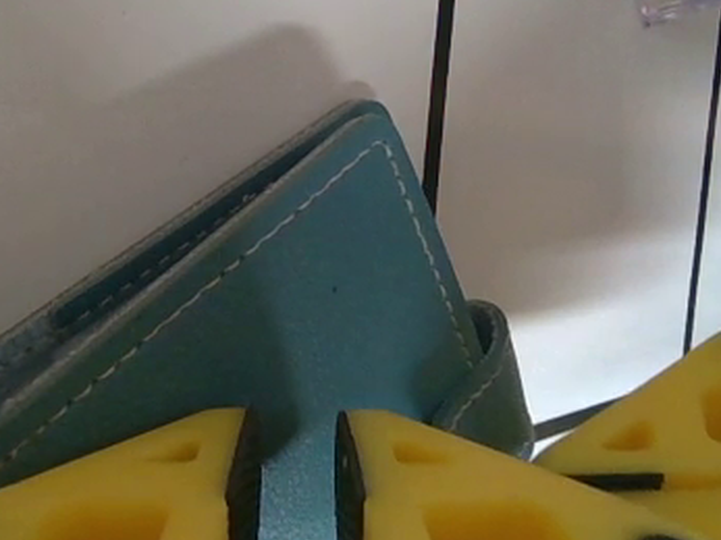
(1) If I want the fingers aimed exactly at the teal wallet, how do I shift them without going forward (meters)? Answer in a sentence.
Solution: In the plane normal to the approach direction, the tool must move to align with the teal wallet by 0.000 m right and 0.013 m up.
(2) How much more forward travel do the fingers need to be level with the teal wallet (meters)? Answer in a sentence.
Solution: For the fingertips to be even with the teal wallet, the arm must advance 0.011 m.
